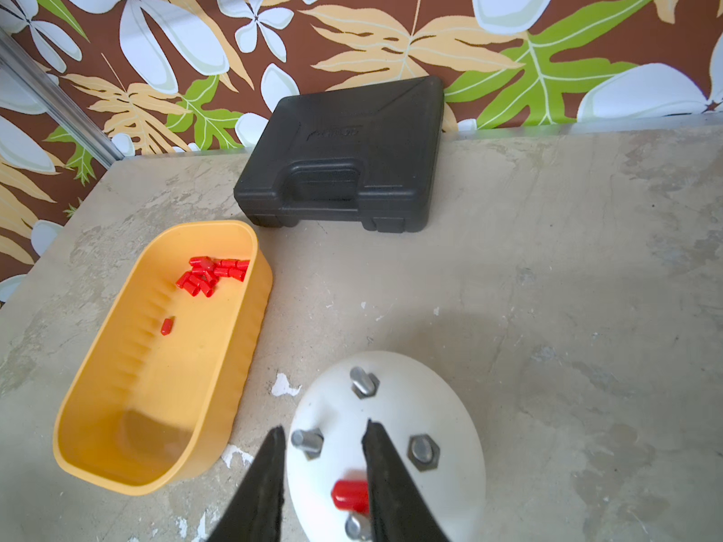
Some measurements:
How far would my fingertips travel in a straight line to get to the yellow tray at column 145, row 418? 31.4 cm
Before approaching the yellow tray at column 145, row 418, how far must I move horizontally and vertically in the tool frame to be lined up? left by 19.2 cm, down by 19.0 cm
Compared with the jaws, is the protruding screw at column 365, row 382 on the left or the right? right
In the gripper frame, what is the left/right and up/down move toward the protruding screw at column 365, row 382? right by 2.2 cm, down by 3.7 cm
